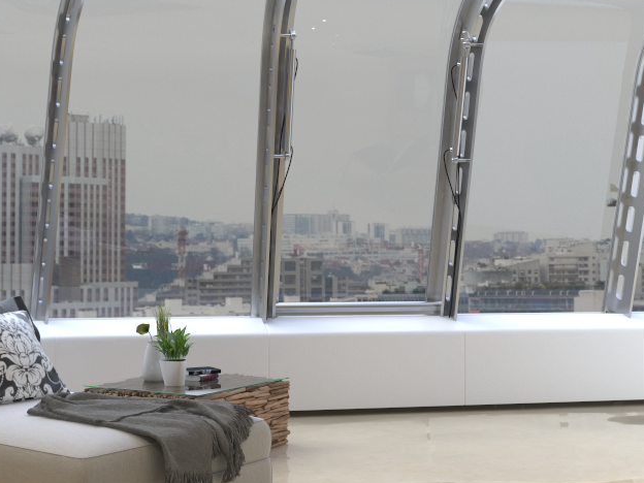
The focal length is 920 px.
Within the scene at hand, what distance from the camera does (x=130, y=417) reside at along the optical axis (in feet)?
13.1

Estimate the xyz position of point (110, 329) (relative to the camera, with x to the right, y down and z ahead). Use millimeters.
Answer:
(-1551, 648, 6694)

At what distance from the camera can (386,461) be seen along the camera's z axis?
5.33 meters

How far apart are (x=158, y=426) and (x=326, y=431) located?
2.57m

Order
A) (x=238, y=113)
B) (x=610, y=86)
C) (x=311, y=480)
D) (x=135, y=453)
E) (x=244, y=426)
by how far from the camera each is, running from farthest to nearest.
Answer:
1. (x=610, y=86)
2. (x=238, y=113)
3. (x=311, y=480)
4. (x=244, y=426)
5. (x=135, y=453)

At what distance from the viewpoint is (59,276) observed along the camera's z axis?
6.93 meters

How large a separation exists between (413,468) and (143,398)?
167 centimetres

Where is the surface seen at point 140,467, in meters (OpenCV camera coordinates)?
(-0.73, 0.90, 3.66)

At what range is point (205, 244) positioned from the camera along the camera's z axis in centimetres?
710

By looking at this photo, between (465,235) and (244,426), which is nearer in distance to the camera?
(244,426)

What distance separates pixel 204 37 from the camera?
6673mm

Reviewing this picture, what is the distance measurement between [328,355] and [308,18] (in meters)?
2.52

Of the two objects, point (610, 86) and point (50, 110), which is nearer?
point (50, 110)

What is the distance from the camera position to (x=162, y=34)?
661 cm

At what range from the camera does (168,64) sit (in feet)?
21.9

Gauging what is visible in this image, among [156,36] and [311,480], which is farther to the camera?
[156,36]

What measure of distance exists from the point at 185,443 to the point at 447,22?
4.29 metres

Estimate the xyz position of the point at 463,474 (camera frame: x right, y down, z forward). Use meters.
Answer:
(0.77, 1.27, 5.02)

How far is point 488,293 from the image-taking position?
771 cm

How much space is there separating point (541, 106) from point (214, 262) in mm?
2894

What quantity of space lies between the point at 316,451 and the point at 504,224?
2.87m

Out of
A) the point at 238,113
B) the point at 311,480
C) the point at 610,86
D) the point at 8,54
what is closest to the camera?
the point at 311,480

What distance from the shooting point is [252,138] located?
22.8 feet
